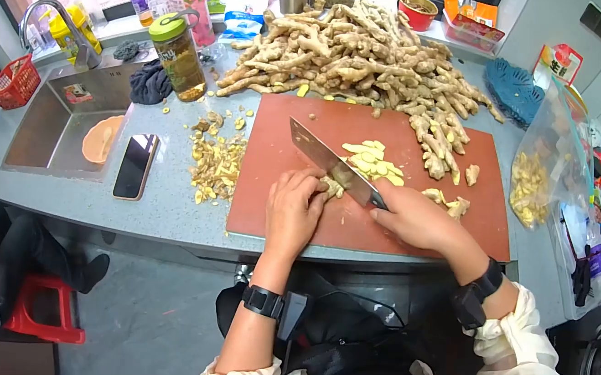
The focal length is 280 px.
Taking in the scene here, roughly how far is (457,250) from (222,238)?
1.167ft

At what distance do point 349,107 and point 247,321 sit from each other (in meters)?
0.436

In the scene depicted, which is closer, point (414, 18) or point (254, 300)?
point (254, 300)

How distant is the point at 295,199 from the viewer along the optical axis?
0.396 meters

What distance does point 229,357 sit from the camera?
0.310m

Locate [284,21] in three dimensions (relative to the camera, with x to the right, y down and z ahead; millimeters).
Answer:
(-38, -385, 563)

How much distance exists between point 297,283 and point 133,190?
43.1 cm

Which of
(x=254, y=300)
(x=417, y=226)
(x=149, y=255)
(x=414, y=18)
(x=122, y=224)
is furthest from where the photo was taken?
(x=149, y=255)

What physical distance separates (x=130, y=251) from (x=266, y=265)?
3.783ft

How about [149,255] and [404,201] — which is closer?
[404,201]

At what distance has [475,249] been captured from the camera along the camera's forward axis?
295 millimetres

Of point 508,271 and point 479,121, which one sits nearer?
point 508,271

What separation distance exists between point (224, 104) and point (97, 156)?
0.541 meters

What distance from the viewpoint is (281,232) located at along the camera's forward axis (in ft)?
1.300

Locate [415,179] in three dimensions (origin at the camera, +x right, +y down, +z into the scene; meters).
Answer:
(0.211, -0.016, 0.487)

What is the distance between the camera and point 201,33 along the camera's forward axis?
622 millimetres

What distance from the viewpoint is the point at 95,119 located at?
0.859 meters

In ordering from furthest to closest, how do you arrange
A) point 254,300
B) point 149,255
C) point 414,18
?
1. point 149,255
2. point 414,18
3. point 254,300

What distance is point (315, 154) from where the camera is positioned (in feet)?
1.653

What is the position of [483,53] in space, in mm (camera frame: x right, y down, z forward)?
(555, -408, 641)

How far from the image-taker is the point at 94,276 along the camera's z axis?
113.6 cm

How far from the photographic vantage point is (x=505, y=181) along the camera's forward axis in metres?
0.495

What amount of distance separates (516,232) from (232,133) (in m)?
0.625
